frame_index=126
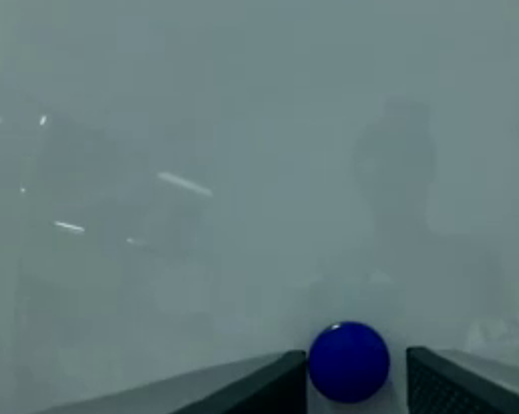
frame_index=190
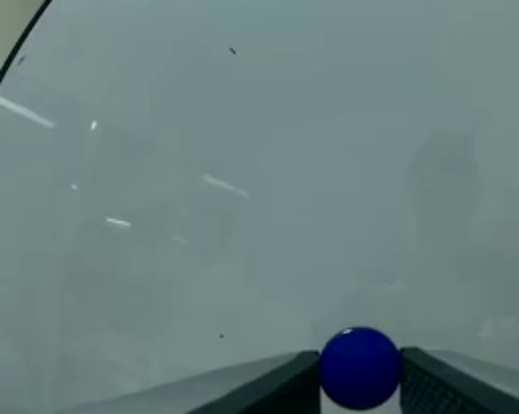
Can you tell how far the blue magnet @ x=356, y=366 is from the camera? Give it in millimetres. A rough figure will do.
Around 95 millimeters.
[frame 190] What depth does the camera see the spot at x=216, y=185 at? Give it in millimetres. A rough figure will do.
Around 240 millimeters.
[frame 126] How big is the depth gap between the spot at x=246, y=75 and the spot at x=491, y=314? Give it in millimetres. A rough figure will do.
Around 49 millimeters.
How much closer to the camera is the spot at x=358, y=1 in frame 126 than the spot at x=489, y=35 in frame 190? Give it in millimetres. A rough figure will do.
57 millimeters.
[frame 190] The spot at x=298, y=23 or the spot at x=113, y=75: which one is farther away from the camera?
The spot at x=113, y=75.
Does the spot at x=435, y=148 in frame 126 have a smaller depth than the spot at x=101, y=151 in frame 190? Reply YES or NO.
YES.
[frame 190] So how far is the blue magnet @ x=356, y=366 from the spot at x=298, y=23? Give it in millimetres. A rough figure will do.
Around 295 millimeters.
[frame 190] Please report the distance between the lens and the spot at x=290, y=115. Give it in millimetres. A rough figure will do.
Around 241 millimeters.
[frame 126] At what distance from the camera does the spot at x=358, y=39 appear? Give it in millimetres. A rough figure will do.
Around 146 millimeters.
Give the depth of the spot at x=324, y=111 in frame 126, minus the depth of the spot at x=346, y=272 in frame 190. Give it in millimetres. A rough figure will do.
-59 millimeters.
